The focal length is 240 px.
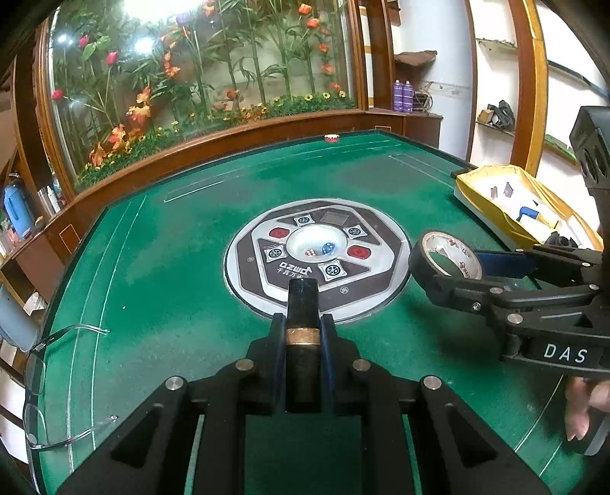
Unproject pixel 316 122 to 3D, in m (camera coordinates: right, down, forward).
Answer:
(0.070, -0.729, 1.121)

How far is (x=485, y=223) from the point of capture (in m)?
0.216

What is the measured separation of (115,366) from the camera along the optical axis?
5.56 inches

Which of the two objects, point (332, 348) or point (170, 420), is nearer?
point (170, 420)

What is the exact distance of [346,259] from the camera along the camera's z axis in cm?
21.3

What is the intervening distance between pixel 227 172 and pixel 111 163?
97.3 cm

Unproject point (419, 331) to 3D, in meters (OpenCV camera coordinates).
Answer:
(0.084, 0.054, 0.150)

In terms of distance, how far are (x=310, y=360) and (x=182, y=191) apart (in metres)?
0.423

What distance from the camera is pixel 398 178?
34.7 centimetres

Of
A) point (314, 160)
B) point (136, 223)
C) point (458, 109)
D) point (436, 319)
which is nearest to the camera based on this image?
point (436, 319)

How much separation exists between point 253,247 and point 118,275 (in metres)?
0.189

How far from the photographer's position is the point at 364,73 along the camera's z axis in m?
1.056

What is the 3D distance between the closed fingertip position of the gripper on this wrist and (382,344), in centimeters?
6.3

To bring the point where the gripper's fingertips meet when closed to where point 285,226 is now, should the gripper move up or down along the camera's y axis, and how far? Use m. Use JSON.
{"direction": "up", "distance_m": 0.069}

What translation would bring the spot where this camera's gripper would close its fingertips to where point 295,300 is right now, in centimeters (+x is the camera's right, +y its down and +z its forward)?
(-0.4, -1.0, 0.2)

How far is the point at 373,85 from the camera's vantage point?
1.218 m

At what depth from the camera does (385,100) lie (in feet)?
4.001

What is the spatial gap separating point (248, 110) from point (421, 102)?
1.131 meters

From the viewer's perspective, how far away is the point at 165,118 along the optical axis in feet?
2.890

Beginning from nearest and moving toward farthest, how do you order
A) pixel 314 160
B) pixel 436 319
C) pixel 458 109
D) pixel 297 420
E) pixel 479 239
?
pixel 297 420
pixel 436 319
pixel 479 239
pixel 314 160
pixel 458 109

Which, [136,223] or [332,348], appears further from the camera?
[136,223]

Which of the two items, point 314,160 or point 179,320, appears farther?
point 314,160

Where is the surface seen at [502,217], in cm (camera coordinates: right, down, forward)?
(21.7, -4.3, 18.5)

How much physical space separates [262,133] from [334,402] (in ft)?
3.955

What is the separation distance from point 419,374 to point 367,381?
0.086 meters

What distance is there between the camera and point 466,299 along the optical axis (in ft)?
0.309

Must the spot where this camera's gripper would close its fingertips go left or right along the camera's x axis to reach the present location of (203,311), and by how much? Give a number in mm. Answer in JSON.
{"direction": "left", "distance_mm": 86}
